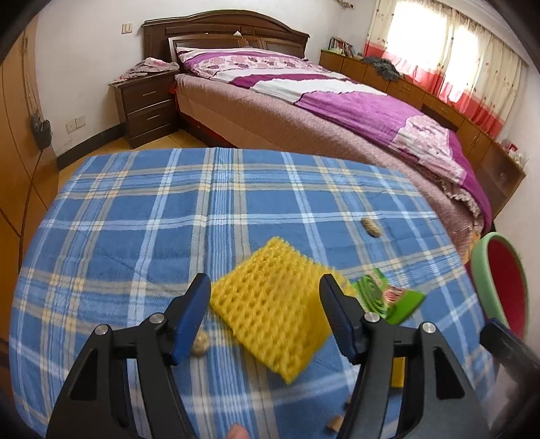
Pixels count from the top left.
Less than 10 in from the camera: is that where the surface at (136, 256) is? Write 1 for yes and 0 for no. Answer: 1
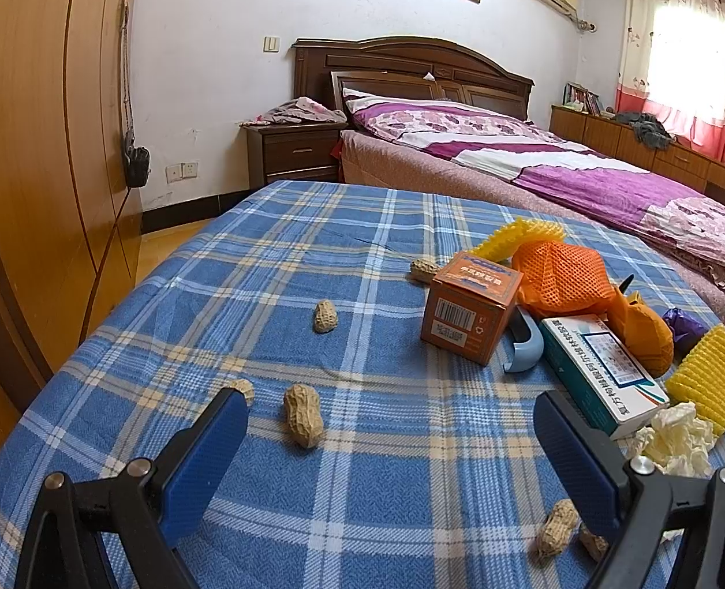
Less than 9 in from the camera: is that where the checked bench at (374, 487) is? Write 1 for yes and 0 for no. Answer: 1
